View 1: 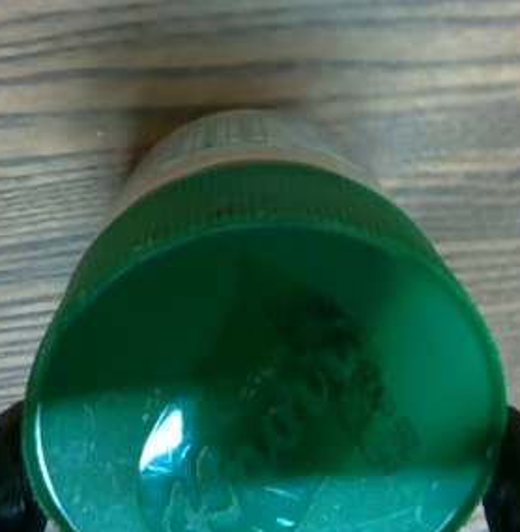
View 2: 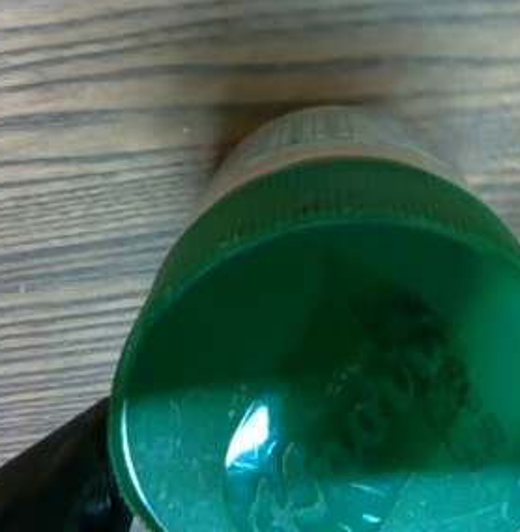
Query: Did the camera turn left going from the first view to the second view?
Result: yes
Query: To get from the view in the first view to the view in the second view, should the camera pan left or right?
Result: left
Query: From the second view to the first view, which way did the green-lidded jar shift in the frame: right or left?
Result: left
